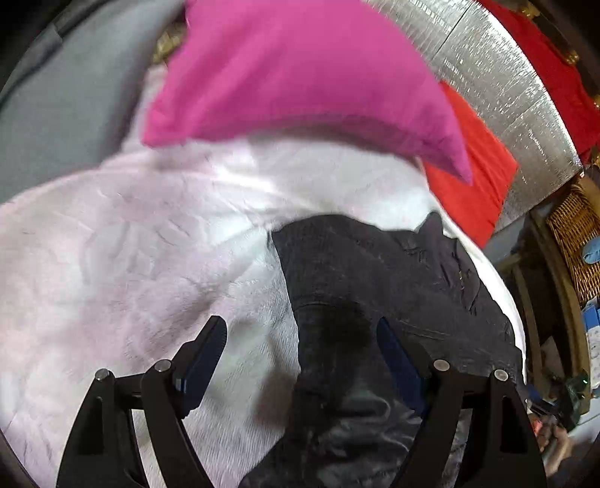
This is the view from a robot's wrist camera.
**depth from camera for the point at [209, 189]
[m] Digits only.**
0.196

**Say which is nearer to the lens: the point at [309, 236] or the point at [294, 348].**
point at [294, 348]

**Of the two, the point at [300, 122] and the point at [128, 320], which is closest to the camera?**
point at [128, 320]

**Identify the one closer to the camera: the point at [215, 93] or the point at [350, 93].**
point at [215, 93]

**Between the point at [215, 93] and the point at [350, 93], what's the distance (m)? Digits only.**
0.082

